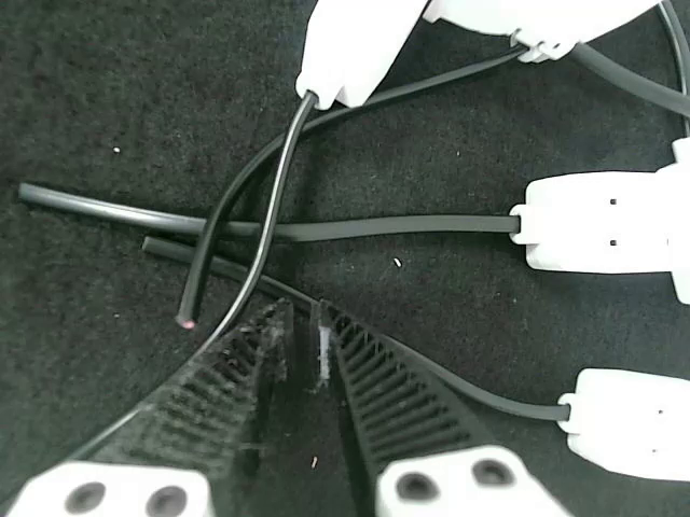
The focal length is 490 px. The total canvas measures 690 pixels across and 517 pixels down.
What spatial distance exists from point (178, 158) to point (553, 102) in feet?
0.372

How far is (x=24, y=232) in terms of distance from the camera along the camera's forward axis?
115 millimetres

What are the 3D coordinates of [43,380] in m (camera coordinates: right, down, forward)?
(-0.070, 0.031, 0.116)

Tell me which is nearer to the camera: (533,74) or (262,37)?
(262,37)

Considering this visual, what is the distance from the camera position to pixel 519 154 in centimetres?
14.9

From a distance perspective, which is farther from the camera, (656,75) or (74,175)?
(656,75)

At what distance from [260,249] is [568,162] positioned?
4.02 inches

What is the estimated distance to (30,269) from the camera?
115mm

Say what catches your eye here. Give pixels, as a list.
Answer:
- cable (205, 263)

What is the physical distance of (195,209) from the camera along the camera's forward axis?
12.4 cm

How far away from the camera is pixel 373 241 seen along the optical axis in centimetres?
13.7

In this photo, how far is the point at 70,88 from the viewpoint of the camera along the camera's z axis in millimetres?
117

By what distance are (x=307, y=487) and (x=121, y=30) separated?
0.416 feet

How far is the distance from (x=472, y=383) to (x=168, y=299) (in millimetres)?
90

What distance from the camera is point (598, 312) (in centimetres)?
15.7

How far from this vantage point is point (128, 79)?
0.394 ft

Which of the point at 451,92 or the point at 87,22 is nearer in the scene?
the point at 87,22

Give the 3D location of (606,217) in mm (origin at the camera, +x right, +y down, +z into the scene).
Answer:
(72, -9, 132)
